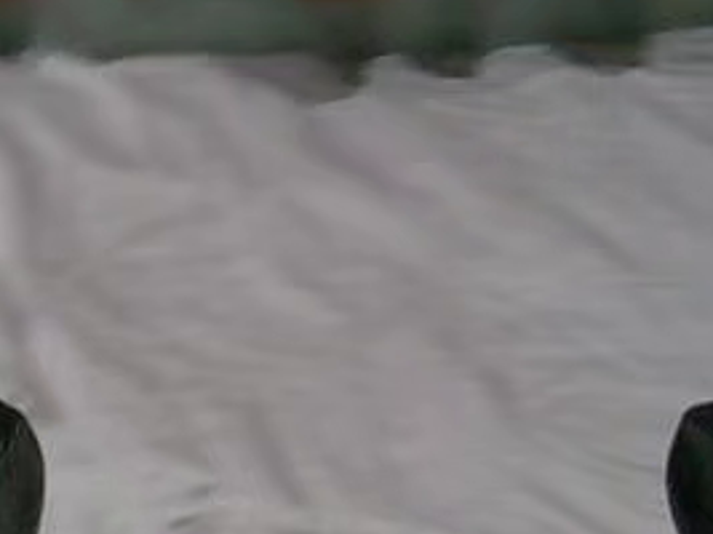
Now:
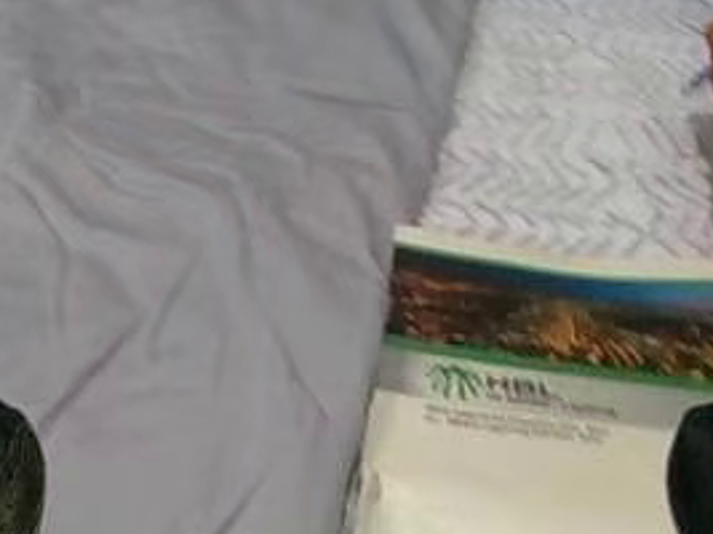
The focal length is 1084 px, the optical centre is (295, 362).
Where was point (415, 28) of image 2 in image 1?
out of view
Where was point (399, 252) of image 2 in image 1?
out of view
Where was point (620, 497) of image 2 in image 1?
out of view
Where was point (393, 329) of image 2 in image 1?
out of view
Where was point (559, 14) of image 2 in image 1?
out of view
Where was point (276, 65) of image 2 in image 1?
[702, 313]
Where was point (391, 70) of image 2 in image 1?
out of view
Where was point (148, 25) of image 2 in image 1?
[530, 279]
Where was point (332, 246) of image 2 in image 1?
out of view
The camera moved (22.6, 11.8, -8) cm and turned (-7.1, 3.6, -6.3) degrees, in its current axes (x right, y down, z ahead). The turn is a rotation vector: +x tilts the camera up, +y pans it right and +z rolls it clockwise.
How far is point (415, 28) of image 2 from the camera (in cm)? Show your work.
Match in image 1: out of view, so can't triangulate
Depth by eye: about 79.1 cm
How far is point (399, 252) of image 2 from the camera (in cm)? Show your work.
Match in image 1: out of view, so can't triangulate
Depth by eye: about 58.6 cm
